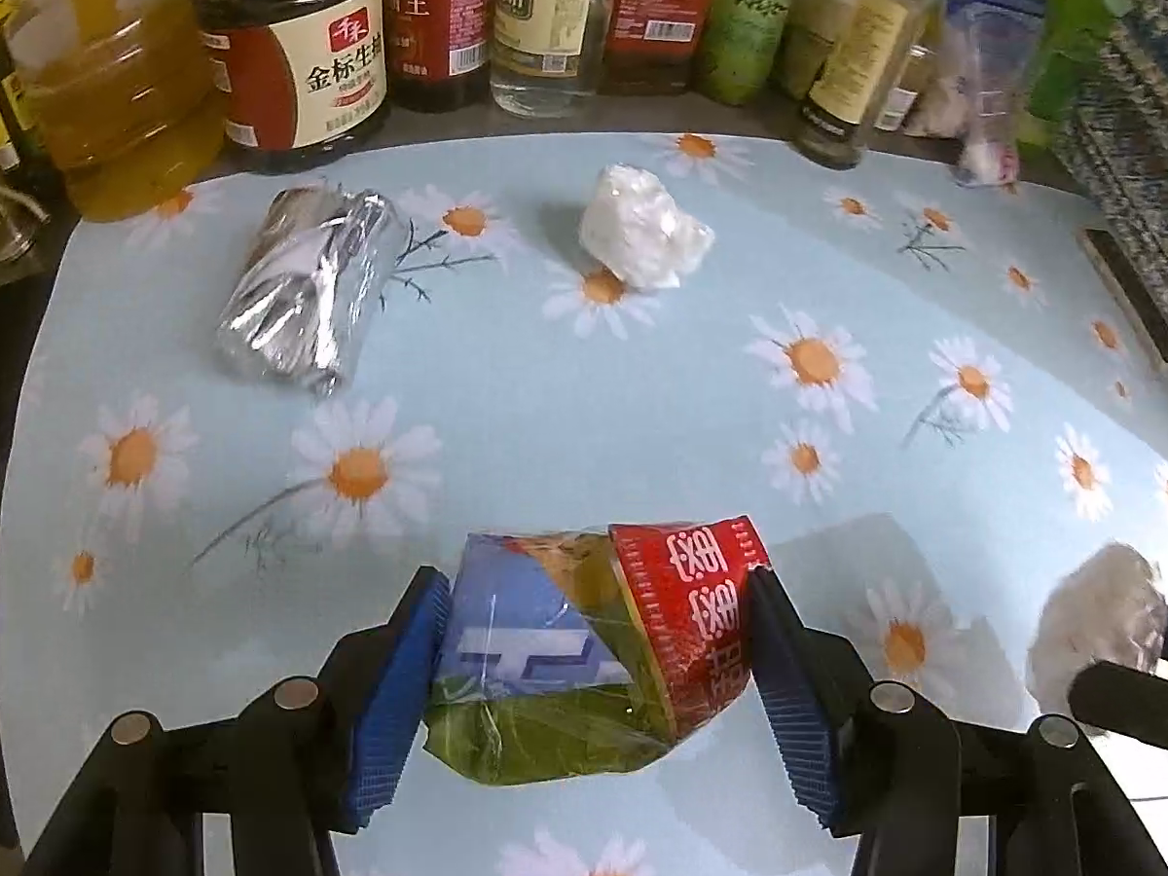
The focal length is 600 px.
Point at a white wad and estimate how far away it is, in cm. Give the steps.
Position in the image: (639, 228)
Opposite edges: (594, 187), (685, 277)
Size in pixels = sqrt((685 - 594)^2 + (277 - 187)^2) = 128 px
Physical size ≈ 5.4 cm
Depth = focal length * physical size / size in pixels = 600 * 5.4 / 128 = 25.3 cm
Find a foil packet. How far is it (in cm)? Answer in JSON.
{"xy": [310, 291], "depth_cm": 18.8}
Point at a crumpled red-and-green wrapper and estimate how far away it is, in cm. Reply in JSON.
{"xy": [598, 656], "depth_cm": 9.7}
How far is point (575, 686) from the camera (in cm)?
9.5
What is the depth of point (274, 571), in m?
0.188
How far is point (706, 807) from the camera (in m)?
0.176
